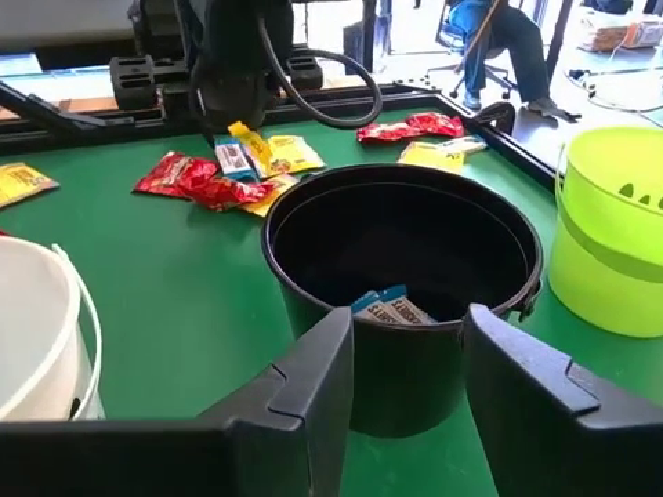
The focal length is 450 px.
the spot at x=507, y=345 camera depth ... 7.9 cm
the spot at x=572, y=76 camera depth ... 359.9 cm
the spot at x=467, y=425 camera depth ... 26.9 cm
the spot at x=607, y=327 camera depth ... 32.3 cm
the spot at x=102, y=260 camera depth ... 39.8 cm
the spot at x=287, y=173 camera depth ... 51.0 cm
